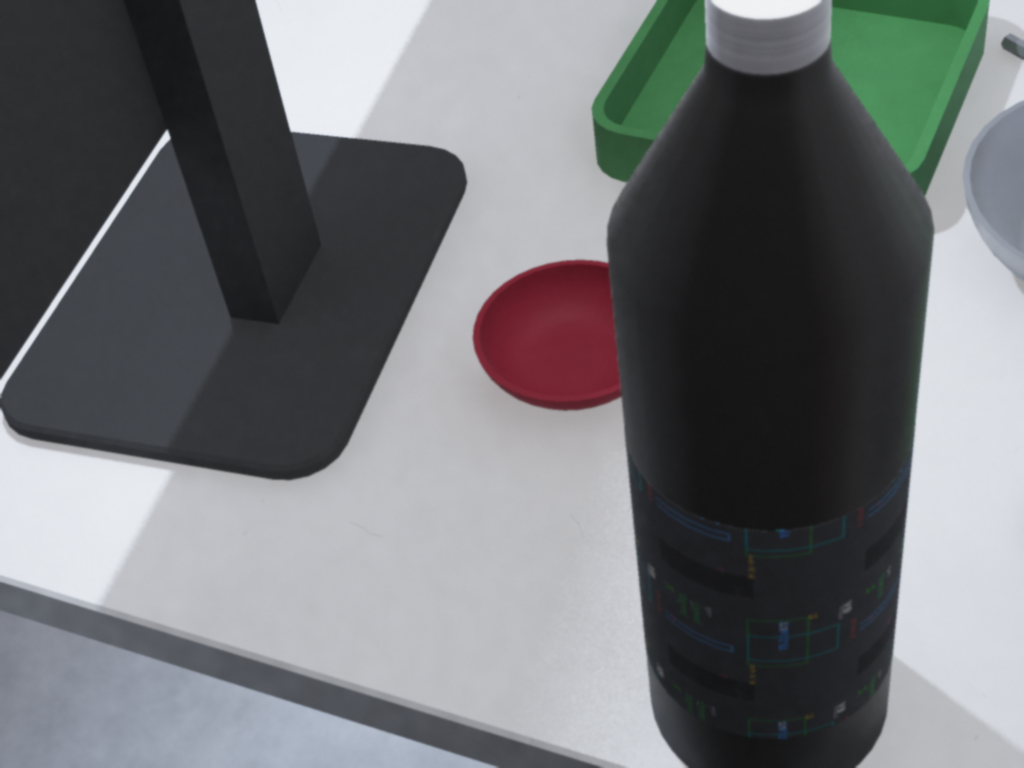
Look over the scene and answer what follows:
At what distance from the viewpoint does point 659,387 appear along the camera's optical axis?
45.2cm

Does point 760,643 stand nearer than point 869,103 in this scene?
Yes

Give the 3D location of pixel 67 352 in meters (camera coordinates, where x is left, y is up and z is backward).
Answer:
(0.208, 0.015, -0.772)

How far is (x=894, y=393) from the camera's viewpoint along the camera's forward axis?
452 mm

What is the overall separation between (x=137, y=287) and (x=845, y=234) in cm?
46.6

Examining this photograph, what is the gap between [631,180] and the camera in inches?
17.69

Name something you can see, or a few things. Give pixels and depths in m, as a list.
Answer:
- monitor (150, 281): 0.799 m
- bowl (552, 336): 0.751 m

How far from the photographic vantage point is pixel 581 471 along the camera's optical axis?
701 millimetres

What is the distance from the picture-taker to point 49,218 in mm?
621

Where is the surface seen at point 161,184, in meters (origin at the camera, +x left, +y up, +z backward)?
(0.180, 0.102, -0.849)

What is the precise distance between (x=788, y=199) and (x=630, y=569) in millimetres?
284

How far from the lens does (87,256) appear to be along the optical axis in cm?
83.2

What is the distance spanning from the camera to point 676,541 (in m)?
0.50

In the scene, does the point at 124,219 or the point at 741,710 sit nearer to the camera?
the point at 741,710

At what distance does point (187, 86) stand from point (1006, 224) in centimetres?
37.1

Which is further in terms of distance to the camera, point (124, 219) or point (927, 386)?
point (124, 219)

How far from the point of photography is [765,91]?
39.7cm

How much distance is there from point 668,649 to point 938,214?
0.32m
